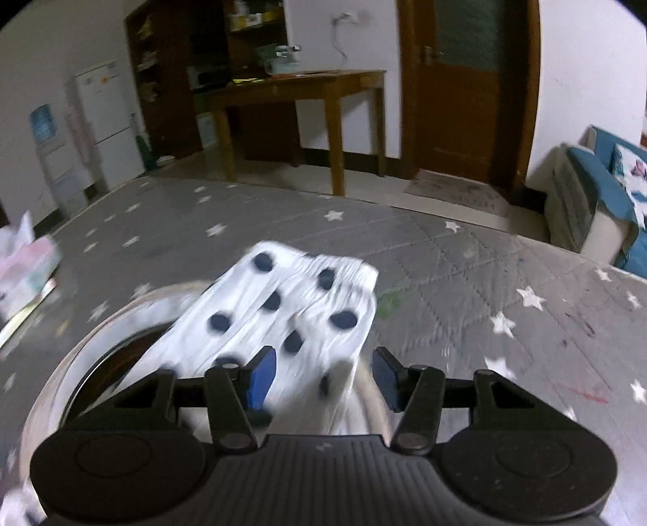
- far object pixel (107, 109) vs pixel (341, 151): pixel (107, 109)
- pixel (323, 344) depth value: 0.2 m
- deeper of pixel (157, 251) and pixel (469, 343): pixel (157, 251)
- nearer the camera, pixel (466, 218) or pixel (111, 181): pixel (466, 218)
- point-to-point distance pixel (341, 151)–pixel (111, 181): 2.5 m
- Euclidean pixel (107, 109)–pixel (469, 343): 3.4 m
